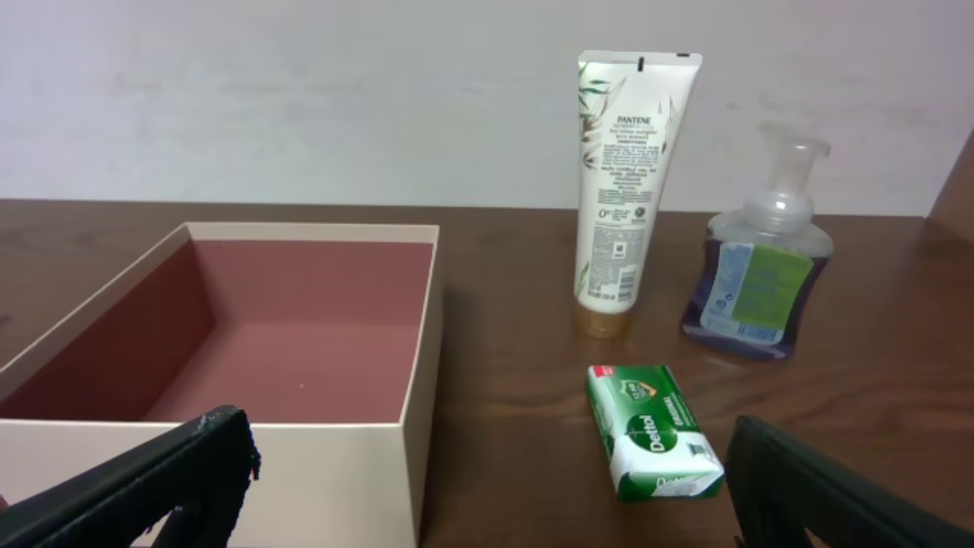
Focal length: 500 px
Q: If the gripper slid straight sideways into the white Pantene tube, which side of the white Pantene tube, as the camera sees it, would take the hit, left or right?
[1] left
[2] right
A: 1
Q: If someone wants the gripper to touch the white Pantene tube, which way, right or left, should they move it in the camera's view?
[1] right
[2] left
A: 1
